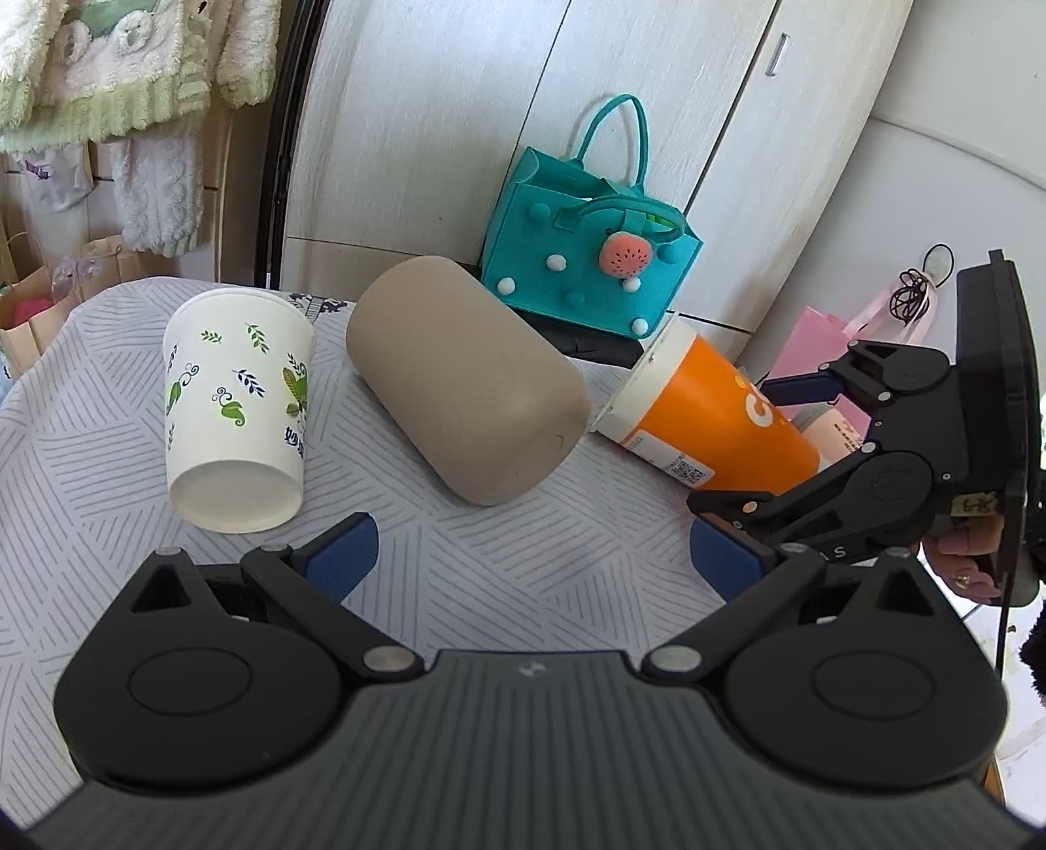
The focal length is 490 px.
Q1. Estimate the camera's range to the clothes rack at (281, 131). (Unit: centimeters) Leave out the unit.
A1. 64

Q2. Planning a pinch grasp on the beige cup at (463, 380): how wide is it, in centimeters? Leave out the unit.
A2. 7

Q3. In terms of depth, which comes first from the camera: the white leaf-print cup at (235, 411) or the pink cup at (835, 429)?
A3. white leaf-print cup

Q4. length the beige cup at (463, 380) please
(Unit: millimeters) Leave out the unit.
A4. 119

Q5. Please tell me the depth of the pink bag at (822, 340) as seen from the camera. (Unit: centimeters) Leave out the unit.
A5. 81

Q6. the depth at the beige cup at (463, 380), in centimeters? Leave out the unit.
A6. 19

